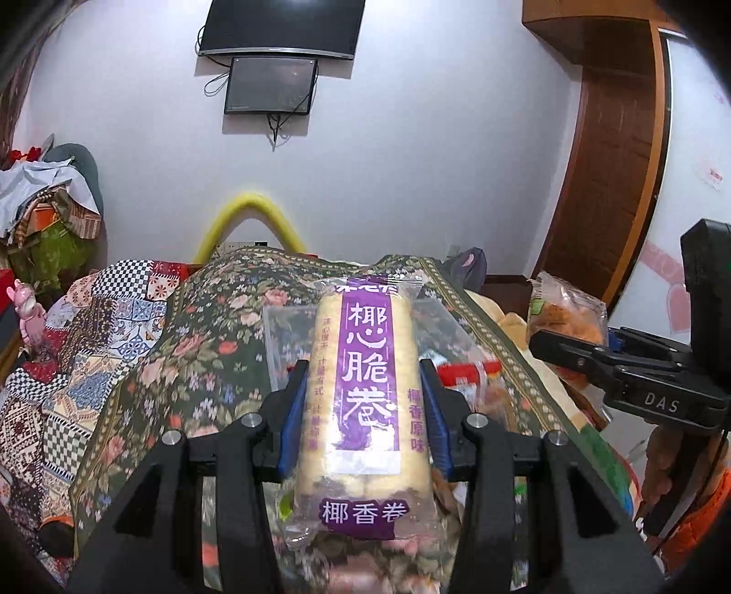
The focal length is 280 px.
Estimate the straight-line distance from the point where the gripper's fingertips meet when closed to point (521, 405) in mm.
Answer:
339

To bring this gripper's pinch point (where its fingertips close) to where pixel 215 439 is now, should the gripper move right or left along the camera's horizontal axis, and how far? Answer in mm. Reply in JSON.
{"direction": "left", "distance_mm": 46}

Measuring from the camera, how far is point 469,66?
1.13 metres

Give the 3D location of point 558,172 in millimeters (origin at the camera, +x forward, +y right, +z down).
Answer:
(1674, 1512, -972)

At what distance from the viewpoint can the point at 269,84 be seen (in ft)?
3.01

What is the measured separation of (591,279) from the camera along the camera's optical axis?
1.50 m

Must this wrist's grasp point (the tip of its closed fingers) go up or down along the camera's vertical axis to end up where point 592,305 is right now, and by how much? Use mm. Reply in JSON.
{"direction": "up", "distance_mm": 28}

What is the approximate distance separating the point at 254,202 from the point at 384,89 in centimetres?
87.0

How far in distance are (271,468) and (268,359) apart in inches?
8.49

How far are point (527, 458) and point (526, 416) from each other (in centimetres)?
34.6

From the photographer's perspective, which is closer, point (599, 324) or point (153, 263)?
point (599, 324)

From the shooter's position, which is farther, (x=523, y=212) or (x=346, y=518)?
(x=523, y=212)

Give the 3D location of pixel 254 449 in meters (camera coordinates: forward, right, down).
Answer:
(0.068, -0.032, 0.044)

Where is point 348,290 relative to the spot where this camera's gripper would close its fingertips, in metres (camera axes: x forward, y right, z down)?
(0.000, -0.008, -0.037)

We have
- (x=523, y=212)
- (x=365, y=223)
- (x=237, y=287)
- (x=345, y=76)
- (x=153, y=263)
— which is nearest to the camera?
(x=237, y=287)

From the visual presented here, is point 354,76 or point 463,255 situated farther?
point 463,255

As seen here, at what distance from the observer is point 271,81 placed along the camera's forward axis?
911 mm

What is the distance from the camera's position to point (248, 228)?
133.9 cm

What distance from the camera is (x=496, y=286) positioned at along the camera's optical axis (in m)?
2.10

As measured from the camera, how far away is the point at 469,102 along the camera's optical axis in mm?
1262

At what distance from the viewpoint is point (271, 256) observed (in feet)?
2.28

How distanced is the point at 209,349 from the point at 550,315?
1.295 feet

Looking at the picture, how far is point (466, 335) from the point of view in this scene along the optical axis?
0.36 m

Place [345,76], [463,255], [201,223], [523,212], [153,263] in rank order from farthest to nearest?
[523,212] → [463,255] → [201,223] → [345,76] → [153,263]

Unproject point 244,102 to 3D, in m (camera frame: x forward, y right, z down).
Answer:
(0.930, -0.534, -0.843)

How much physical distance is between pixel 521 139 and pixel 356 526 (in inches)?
81.98

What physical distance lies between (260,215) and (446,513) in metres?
1.42
